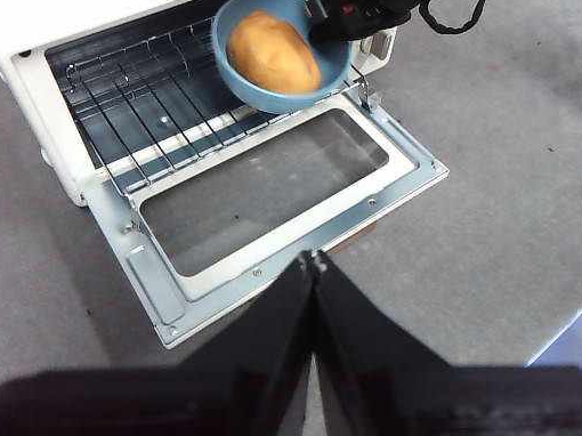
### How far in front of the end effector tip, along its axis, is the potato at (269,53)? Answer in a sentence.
I'd say 34.5 centimetres.

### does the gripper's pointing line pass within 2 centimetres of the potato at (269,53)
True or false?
false

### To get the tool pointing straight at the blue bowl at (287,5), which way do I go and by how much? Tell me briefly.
Roughly 2.4 centimetres to the left and 4.0 centimetres up.

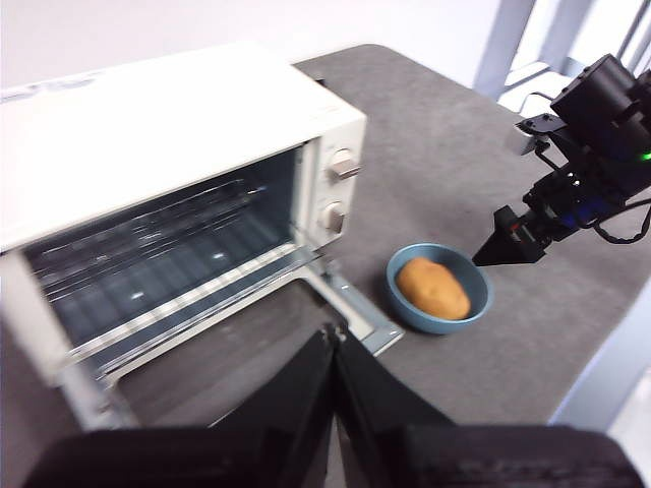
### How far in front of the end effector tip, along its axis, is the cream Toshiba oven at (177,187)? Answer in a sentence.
I'd say 26.2 centimetres.

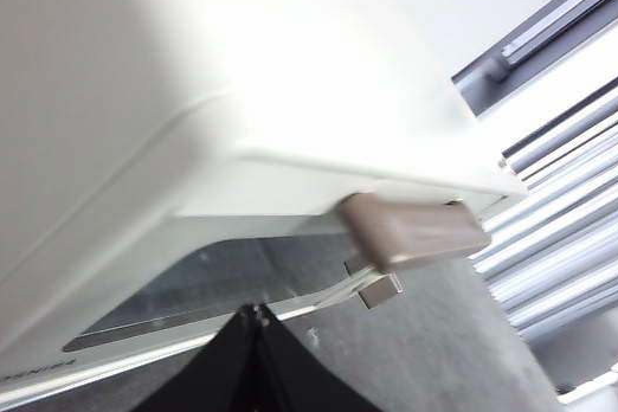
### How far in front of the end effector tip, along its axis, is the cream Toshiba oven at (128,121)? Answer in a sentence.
I'd say 1.6 centimetres.

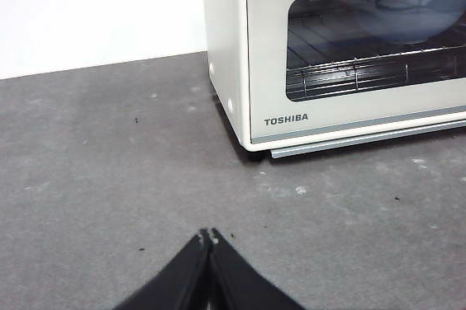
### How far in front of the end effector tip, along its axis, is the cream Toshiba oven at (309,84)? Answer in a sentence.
I'd say 23.2 centimetres.

